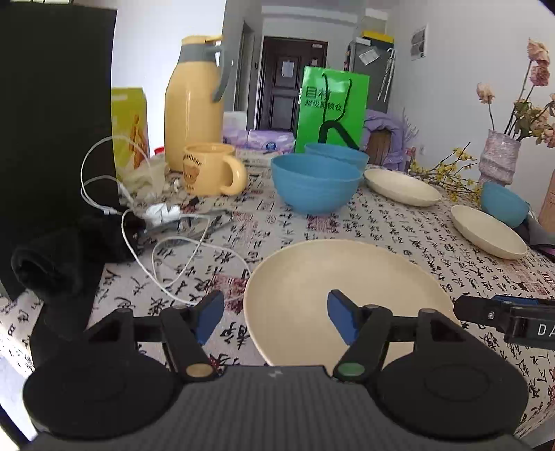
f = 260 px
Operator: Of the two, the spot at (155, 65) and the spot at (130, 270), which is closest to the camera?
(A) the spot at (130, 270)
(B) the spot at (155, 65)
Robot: A
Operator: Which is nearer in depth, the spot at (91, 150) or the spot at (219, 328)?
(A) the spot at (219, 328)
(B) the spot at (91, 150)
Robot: A
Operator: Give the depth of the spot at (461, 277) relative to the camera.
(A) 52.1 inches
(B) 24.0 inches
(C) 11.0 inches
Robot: C
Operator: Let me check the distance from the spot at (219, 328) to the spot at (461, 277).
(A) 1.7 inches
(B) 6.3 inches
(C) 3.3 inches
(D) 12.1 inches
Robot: D
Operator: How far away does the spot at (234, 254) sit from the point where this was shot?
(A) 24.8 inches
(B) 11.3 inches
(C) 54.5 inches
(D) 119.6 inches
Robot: B
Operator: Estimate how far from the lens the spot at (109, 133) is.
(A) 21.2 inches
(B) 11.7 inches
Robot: B
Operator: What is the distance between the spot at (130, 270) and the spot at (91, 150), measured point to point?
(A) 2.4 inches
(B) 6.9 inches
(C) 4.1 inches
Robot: B
